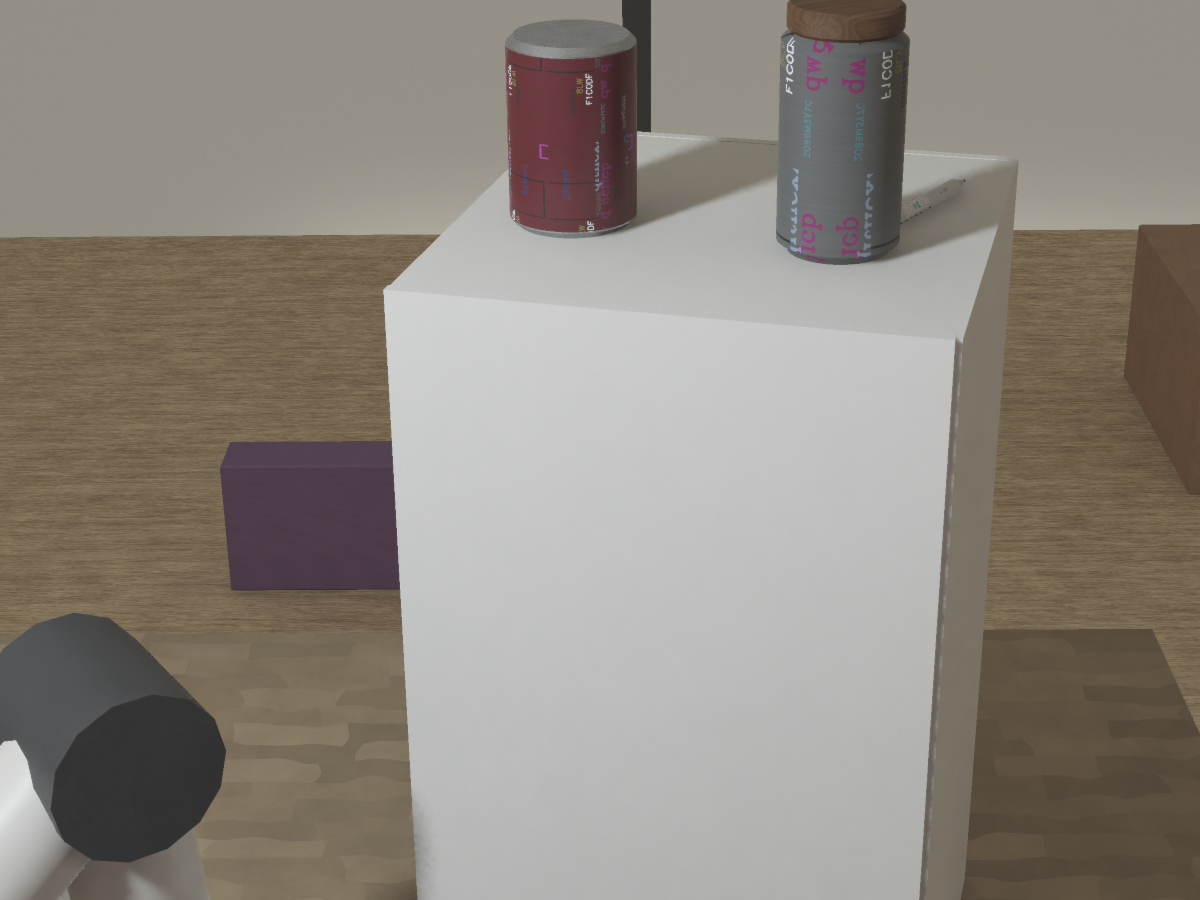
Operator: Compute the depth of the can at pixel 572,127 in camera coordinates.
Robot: The can at pixel 572,127 sits 1.19 metres from the camera.
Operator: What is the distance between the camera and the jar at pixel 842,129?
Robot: In camera coordinates, the jar at pixel 842,129 has a depth of 1.14 metres.
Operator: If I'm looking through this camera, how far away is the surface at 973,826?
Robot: The camera is separated from the surface at 973,826 by 1.64 metres.
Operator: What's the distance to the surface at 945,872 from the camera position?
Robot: The surface at 945,872 lies at roughly 1.36 metres from the camera.
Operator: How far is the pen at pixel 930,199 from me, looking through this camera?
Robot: Relative to the camera, the pen at pixel 930,199 sits at a depth of 1.26 metres.
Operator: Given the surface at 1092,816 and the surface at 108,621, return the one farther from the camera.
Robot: In this photo, of the surface at 1092,816 and the surface at 108,621, the more distant one is the surface at 1092,816.
